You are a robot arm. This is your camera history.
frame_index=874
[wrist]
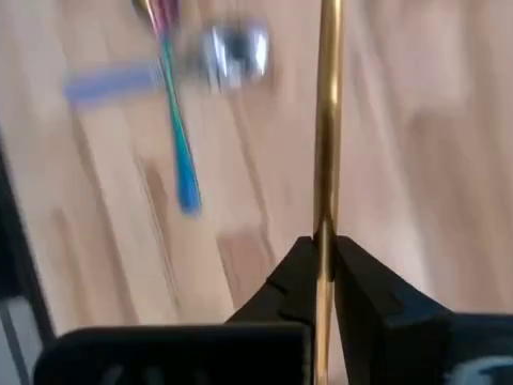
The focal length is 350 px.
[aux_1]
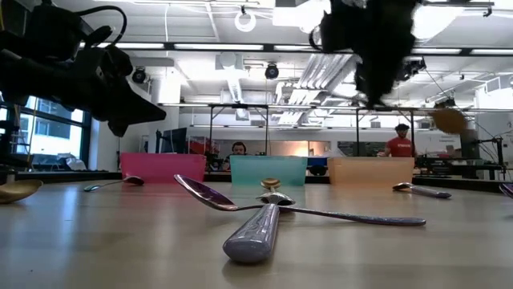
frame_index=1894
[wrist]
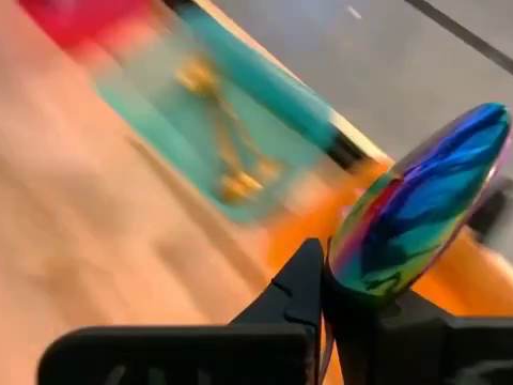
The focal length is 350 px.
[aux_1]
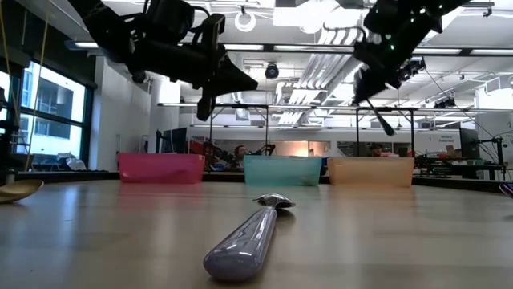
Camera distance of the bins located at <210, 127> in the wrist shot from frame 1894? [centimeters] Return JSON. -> {"result_cm": 36.7}
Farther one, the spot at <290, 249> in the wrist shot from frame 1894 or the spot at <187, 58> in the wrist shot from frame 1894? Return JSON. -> {"result": "spot at <187, 58> in the wrist shot from frame 1894"}
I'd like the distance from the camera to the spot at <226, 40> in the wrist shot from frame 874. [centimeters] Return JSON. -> {"result_cm": 23.2}
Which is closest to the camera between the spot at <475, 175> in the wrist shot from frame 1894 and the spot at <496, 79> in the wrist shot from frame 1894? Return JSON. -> {"result": "spot at <475, 175> in the wrist shot from frame 1894"}
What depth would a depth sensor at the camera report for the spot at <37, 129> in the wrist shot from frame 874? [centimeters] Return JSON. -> {"result_cm": 30.6}
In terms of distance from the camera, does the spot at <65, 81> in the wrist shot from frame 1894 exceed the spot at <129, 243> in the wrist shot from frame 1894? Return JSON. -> {"result": true}
